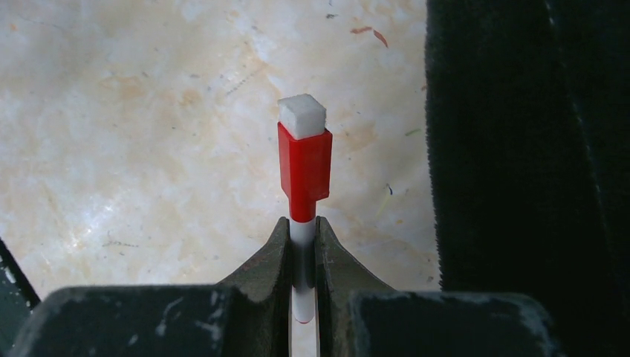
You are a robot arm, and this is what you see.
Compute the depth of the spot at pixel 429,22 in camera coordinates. Depth: 98 mm.
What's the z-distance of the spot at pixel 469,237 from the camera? Somewhere near 96 mm.
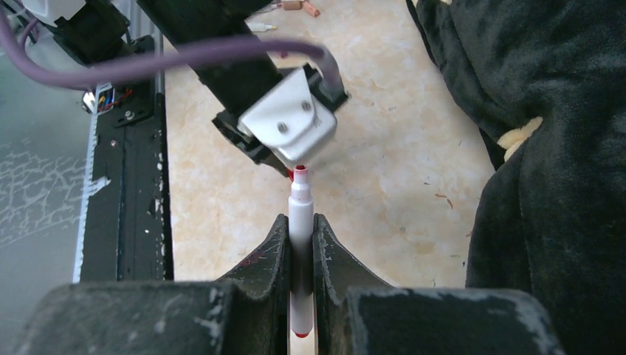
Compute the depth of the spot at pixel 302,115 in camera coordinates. Depth: 190 mm.
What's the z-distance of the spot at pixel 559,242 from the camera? Somewhere near 183 mm.
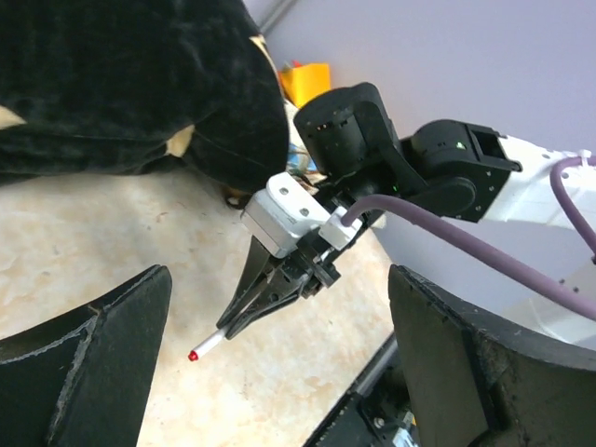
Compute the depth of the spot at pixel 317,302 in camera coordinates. Depth: 610 mm.
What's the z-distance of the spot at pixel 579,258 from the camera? Somewhere near 732 mm.
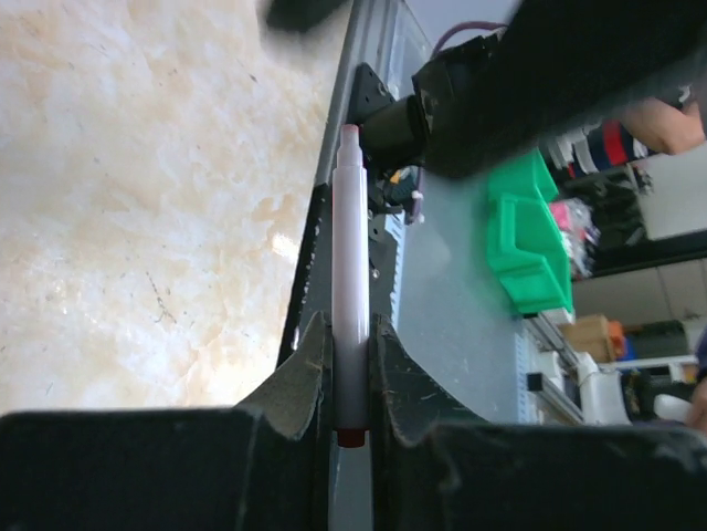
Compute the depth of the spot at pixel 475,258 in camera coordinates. Depth: 675 mm.
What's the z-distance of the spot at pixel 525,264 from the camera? Somewhere near 684 mm.
